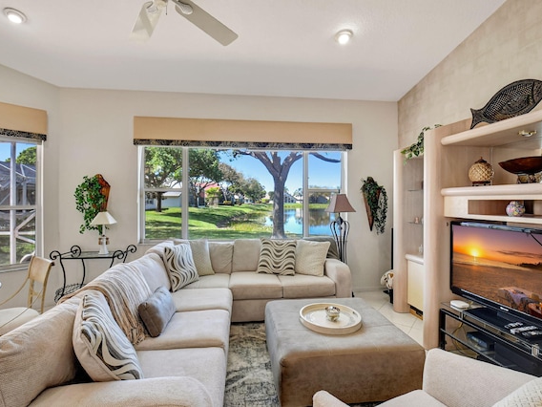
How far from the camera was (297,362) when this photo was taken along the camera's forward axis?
164 cm

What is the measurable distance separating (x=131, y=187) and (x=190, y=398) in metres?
3.26

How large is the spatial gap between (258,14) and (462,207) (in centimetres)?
245

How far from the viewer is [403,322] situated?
303 cm

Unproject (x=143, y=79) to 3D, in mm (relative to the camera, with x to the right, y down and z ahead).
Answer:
(-1608, -1557, 3373)

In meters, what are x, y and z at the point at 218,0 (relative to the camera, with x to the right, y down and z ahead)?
(-0.44, -1.70, 2.26)

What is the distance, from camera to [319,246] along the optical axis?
11.1 ft

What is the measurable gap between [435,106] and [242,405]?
370cm

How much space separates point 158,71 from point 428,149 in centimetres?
308

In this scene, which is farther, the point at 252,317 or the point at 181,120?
the point at 181,120

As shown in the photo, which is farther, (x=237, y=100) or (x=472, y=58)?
(x=237, y=100)

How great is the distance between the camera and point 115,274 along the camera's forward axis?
1.79 meters

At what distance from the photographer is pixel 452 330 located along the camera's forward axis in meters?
2.35

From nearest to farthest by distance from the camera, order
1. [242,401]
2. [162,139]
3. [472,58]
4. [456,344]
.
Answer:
[242,401]
[456,344]
[472,58]
[162,139]

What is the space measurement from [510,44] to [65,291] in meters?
5.46

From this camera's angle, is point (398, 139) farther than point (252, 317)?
Yes

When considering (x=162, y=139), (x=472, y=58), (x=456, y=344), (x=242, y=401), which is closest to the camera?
(x=242, y=401)

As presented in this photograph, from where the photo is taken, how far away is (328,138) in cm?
392

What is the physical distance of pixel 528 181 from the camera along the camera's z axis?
81.2 inches

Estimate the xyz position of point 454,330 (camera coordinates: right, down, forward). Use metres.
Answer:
(1.57, 1.08, 2.33)

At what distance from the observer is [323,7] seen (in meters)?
2.38

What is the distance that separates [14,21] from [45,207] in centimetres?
206

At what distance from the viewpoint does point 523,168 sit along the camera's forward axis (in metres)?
1.95
